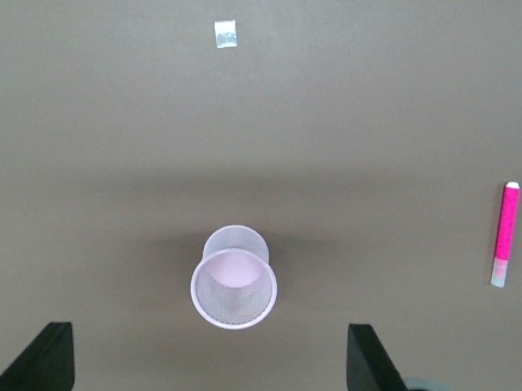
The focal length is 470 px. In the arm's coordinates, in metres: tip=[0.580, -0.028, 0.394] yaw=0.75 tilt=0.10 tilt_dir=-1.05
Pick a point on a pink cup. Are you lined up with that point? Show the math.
Pink cup: pixel (234, 286)
Going straight down, the gripper lands at: (239, 151)
Gap right in the picture ≈ -0.010 m
Gap up in the picture ≈ -0.167 m
Picture right, in the arm's axes = (cos(yaw), sin(yaw)) = (cos(0.75), sin(0.75)) = (0.732, 0.682)
Picture up, in the arm's axes = (-sin(yaw), cos(yaw)) = (-0.682, 0.732)
Move = gap right × picture right + gap up × picture up = -0.010 × (0.732, 0.682) + (-0.167) × (-0.682, 0.732) = (0.107, -0.129) m
Goal = tip + move = (0.580, -0.028) + (0.107, -0.129) = (0.687, -0.157) m
Length of the move = √(0.107² + (-0.129)²) = 0.168 m
Lined up (within 0.02 m)? 0.168 ≥ 0.02, so no
